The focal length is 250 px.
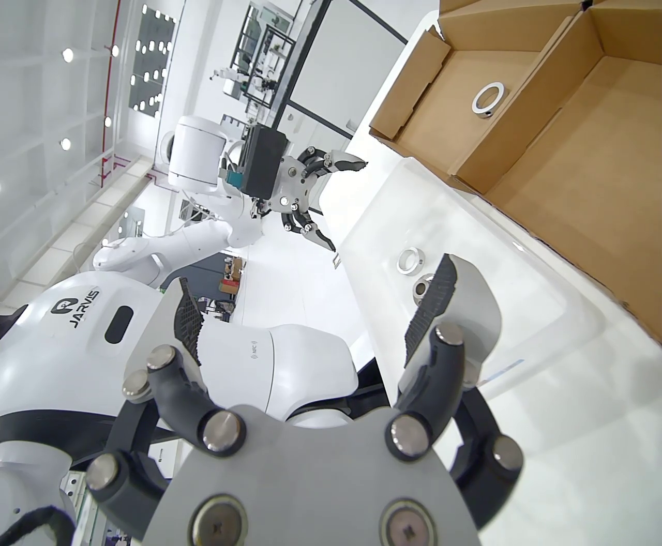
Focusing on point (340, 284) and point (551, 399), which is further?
point (340, 284)

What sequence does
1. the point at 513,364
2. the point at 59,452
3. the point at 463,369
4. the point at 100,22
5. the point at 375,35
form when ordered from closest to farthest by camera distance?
the point at 463,369, the point at 513,364, the point at 59,452, the point at 375,35, the point at 100,22

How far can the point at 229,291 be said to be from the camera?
437.9 cm

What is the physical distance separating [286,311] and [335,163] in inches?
107.43

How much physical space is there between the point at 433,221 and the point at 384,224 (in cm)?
8.2

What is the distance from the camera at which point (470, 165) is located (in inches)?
11.92

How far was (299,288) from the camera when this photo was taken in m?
2.732

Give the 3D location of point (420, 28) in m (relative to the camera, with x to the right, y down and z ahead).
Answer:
(0.268, -0.610, 0.604)

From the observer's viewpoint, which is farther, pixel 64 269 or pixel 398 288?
pixel 64 269

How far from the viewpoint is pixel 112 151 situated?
17.760 feet

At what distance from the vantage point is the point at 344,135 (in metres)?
1.005

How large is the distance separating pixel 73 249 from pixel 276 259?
4.242 metres

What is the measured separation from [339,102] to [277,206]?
2.701 ft

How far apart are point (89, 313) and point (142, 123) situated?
7.091m

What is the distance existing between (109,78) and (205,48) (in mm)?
2020

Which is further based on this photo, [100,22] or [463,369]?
[100,22]

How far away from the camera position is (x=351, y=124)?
998 millimetres

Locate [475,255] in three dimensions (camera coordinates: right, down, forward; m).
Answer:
(0.212, -0.009, 0.328)

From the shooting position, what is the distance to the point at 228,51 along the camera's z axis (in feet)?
16.597

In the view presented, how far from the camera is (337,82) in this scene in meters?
0.900

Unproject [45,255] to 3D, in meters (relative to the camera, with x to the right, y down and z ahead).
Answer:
(-5.106, -0.130, 4.418)

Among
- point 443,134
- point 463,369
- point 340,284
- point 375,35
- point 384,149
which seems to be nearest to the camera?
point 463,369

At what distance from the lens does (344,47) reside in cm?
83.5
